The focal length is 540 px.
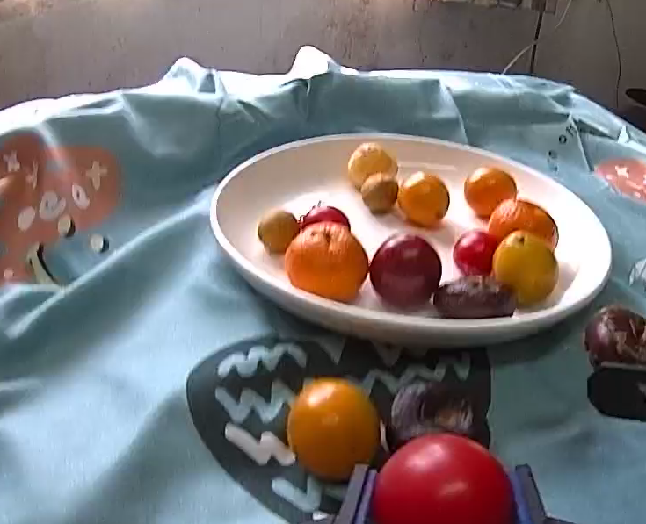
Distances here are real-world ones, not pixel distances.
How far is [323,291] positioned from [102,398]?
0.123 metres

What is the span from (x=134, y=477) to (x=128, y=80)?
40.52 inches

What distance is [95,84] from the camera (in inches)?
40.59

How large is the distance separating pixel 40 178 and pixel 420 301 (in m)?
0.269

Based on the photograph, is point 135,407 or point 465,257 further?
point 465,257

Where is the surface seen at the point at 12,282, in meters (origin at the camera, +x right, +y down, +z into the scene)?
(-0.200, 0.005, 0.304)

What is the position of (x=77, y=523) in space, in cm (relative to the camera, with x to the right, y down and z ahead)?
(-10.1, 9.4, 17.7)

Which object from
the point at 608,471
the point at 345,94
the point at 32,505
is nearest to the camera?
the point at 32,505

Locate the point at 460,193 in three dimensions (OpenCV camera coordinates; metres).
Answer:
(0.106, -0.055, 0.411)

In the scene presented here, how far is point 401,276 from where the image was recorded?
0.276m

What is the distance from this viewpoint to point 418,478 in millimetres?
100

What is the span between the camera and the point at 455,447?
4.15 inches

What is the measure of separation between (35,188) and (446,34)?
1045 mm

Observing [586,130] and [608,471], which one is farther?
[586,130]

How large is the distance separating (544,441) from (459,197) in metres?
0.228

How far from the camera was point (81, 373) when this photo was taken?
9.97 inches

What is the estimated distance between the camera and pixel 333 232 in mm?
286

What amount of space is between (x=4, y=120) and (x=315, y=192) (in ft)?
1.489

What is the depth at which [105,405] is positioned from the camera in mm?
233

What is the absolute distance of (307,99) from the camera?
485 millimetres

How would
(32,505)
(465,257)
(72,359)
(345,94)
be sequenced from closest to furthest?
(32,505) → (72,359) → (465,257) → (345,94)

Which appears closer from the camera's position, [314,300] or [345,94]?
[314,300]

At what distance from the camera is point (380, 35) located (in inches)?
44.13
